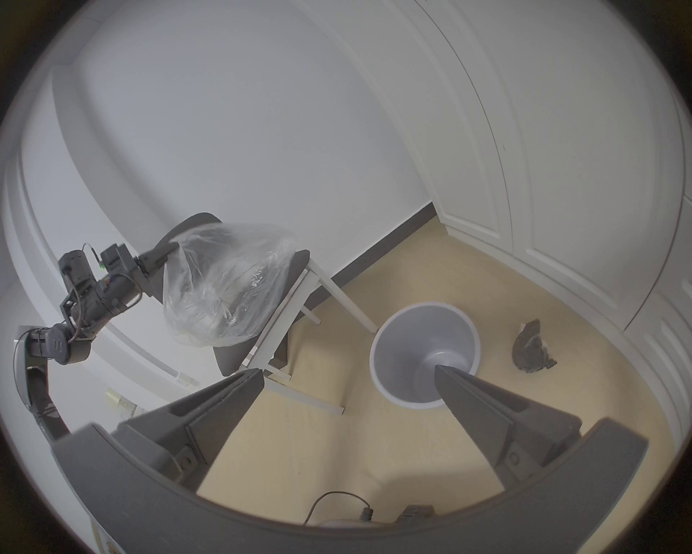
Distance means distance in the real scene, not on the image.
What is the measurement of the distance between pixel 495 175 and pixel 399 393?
0.57 metres

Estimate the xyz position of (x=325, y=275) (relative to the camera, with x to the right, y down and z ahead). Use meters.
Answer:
(-0.061, -0.009, 0.565)

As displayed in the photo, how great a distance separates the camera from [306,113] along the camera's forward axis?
0.62 metres

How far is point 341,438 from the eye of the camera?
502mm

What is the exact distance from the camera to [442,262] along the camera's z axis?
2.485 feet

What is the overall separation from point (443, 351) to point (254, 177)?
98.8 cm

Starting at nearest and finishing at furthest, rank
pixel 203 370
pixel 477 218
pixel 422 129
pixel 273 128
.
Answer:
1. pixel 422 129
2. pixel 477 218
3. pixel 273 128
4. pixel 203 370

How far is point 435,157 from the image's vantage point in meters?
0.51

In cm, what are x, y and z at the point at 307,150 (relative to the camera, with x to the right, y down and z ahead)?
(-16.6, -56.1, 70.9)

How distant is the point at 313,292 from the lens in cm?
106.8

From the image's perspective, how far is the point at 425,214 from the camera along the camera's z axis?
984 mm

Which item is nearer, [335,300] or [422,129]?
[422,129]

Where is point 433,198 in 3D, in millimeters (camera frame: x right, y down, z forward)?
(373, -338, 709)

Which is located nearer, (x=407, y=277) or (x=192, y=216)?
(x=192, y=216)

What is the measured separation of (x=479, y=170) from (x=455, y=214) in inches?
10.92

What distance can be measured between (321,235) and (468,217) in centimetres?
66.0

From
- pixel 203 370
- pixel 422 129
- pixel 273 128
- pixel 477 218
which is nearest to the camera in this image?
pixel 422 129

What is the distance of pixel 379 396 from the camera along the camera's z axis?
1.779ft

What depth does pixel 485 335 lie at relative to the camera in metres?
0.46

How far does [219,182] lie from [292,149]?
0.36 metres

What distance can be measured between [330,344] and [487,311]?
0.66 meters

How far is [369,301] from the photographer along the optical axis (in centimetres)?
87.8

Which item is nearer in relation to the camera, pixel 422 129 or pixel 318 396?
pixel 422 129
